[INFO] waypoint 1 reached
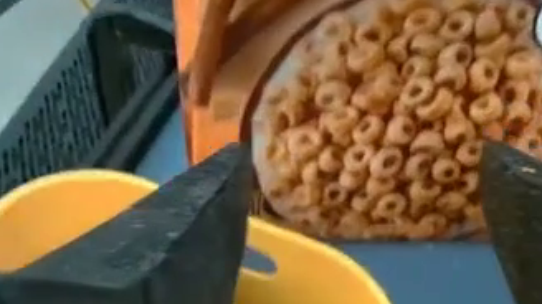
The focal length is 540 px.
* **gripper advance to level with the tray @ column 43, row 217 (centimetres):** 6.5
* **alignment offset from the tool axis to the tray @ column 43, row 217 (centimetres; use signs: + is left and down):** (+11.0, +5.5)
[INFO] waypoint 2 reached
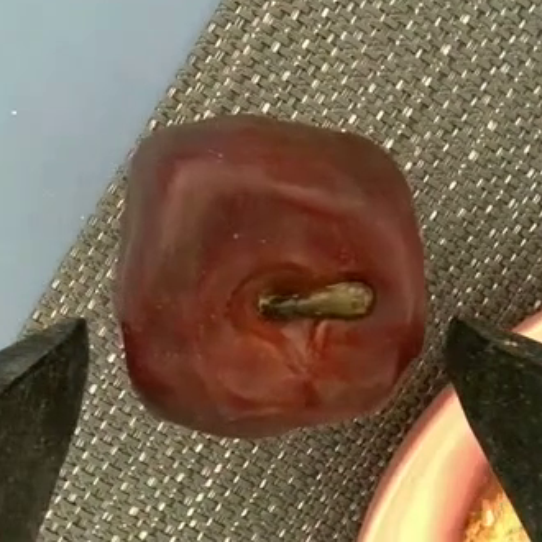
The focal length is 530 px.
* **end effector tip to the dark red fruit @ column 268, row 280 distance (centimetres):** 2.8
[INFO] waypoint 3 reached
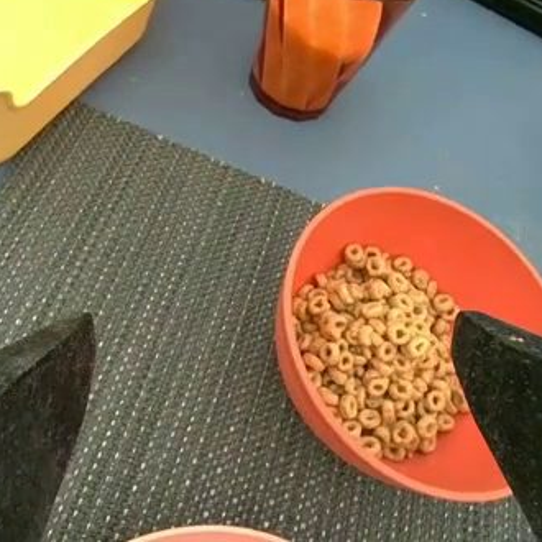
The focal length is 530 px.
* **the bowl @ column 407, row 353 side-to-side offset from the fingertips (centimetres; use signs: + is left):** -7.6
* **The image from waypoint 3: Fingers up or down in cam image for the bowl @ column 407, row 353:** down
